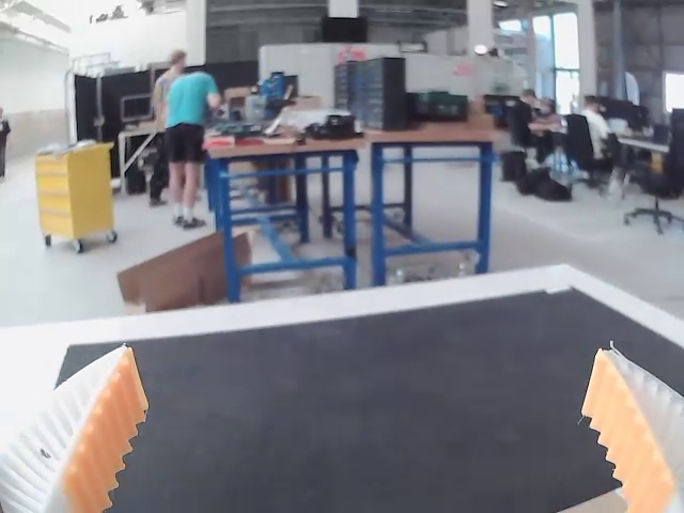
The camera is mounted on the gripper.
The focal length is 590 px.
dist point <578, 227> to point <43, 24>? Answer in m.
7.91
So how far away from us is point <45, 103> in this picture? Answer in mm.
7438
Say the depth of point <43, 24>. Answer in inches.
273
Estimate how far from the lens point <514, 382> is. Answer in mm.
797
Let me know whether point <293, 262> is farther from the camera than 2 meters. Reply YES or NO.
YES
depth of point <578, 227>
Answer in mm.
4776
